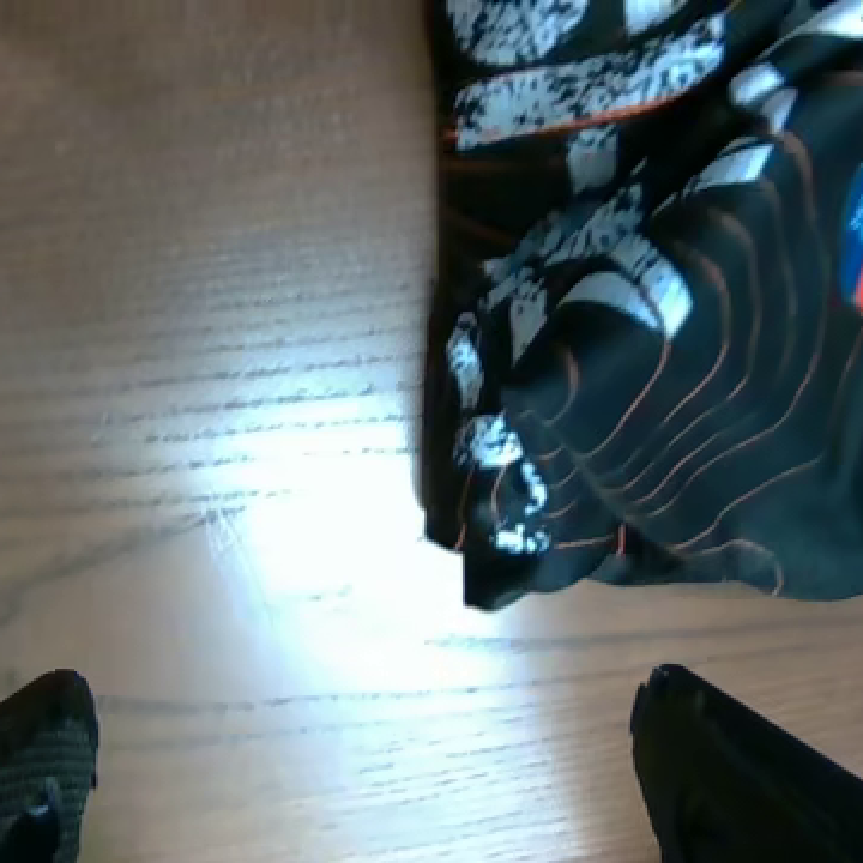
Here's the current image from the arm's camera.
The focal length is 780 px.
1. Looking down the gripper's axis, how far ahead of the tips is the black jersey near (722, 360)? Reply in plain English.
0.064 meters.
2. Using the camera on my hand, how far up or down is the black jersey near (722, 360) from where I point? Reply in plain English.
Estimate: 0.021 meters up.
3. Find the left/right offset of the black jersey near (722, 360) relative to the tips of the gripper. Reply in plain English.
Probably 0.066 meters right.
